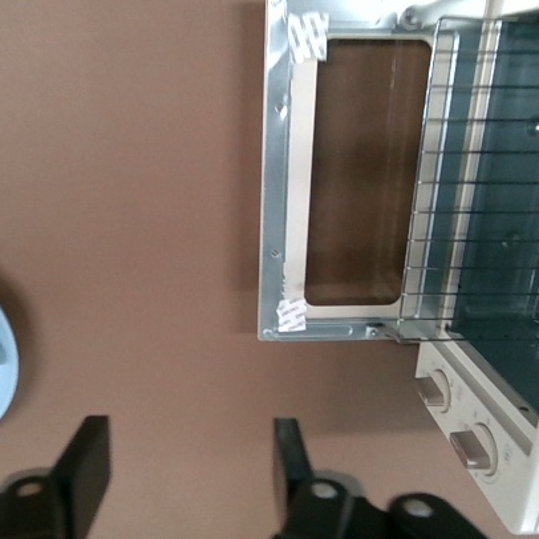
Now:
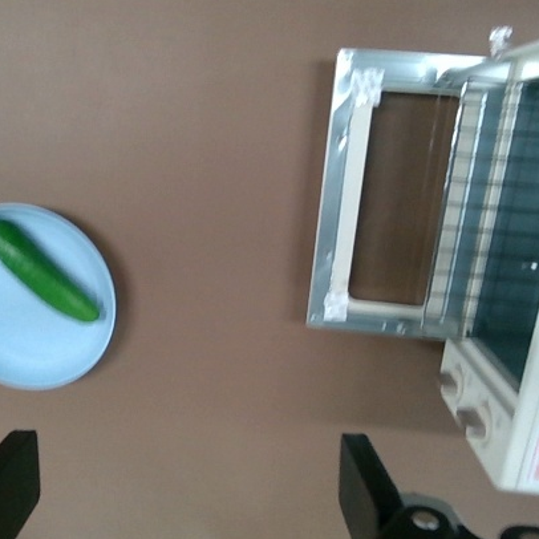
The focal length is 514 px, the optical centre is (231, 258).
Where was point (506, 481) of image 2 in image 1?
[524, 526]
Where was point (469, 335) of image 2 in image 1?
[449, 332]
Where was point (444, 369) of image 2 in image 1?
[421, 372]
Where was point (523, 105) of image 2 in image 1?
[503, 48]
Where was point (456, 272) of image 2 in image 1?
[430, 262]
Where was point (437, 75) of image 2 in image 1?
[396, 16]
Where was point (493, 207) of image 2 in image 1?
[470, 181]
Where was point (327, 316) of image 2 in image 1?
[282, 327]
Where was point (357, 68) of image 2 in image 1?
[294, 13]
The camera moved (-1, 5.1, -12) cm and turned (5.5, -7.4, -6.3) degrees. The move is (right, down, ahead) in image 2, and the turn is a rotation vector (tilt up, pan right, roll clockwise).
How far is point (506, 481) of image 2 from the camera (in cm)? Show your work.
Same point in image 1: (524, 526)
Lens distortion: small
With the camera's turn undone = (524, 526) rotated by (-5.5, 7.4, 6.3) degrees = (602, 660)
Shift in y = 660 - 481 = 179 px
Pixels from centre = 660 - 258 = 402 px
Depth = (focal length * move down - pixels from centre * move ahead) / shift = (514 * 5.1 - 402 * (-12)) / 179 = (2621.4 - (-4824)) / 179 = 7445.4 / 179 = 41.6 cm
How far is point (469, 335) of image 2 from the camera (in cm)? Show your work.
Same point in image 1: (449, 332)
Lens distortion: small
With the camera's turn undone = (449, 332) rotated by (-5.5, 7.4, 6.3) degrees = (525, 420)
Shift in y = 420 - 335 = 85 px
Pixels from centre = 420 - 258 = 162 px
Depth = (focal length * move down - pixels from centre * move ahead) / shift = (514 * 5.1 - 162 * (-12)) / 85 = (2621.4 - (-1944)) / 85 = 4565.4 / 85 = 53.7 cm
